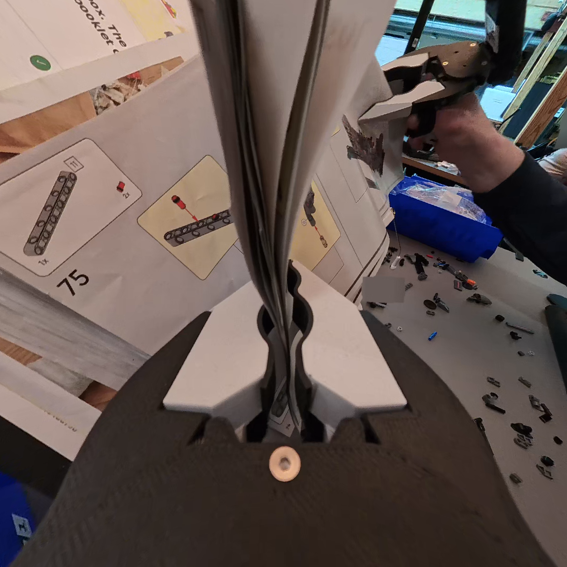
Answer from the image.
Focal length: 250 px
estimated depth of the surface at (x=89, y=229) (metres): 0.109
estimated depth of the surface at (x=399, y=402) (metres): 0.063
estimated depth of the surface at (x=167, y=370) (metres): 0.071
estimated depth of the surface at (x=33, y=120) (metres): 0.108
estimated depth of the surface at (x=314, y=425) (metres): 0.256
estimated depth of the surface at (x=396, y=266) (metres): 0.569
